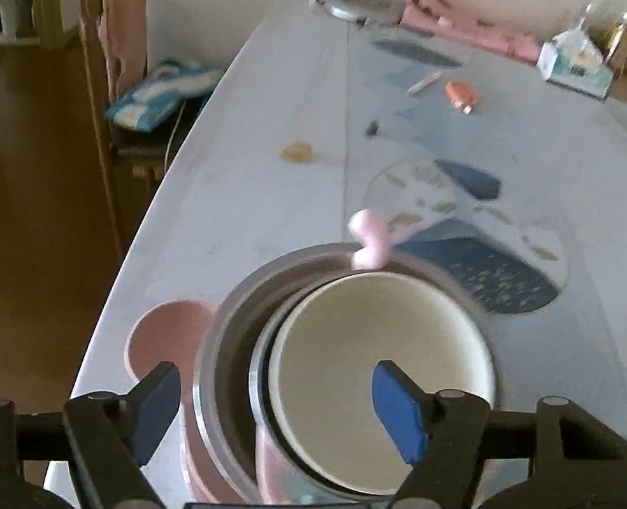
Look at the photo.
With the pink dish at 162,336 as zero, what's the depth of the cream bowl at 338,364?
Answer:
-2.4in.
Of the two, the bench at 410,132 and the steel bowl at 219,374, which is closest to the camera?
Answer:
The steel bowl.
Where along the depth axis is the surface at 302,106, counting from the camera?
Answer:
25.7in.
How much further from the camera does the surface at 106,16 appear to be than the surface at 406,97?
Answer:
11.3in.
